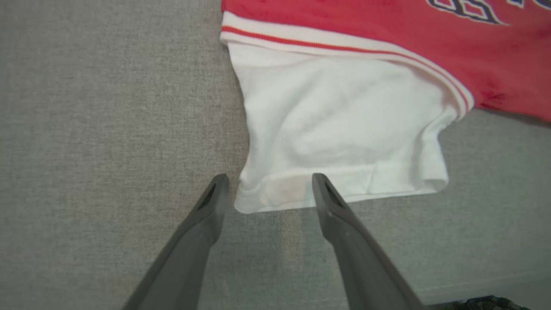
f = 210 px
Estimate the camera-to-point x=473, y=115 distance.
14 cm
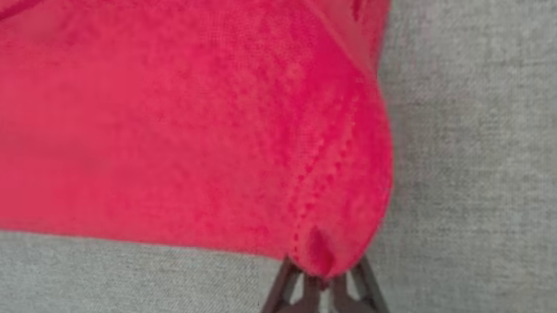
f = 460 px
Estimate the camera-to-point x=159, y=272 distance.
15 cm
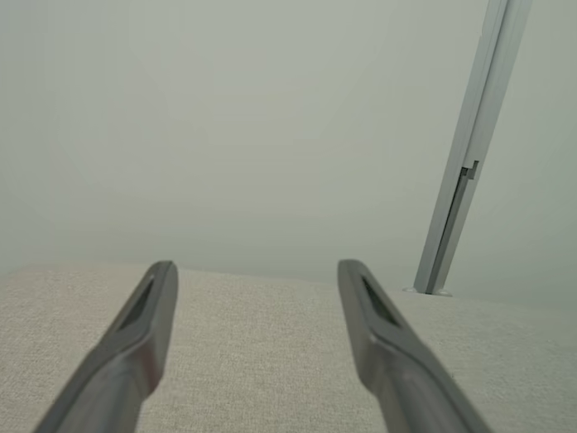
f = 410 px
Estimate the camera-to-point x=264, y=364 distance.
34 cm
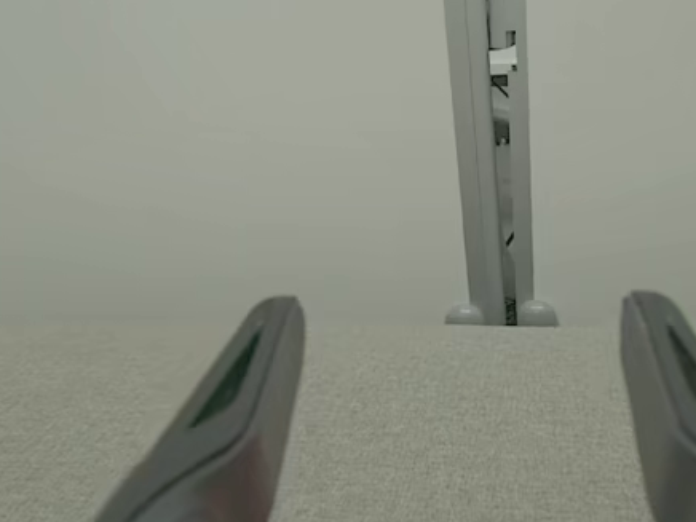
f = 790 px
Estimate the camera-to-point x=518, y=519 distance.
31 cm
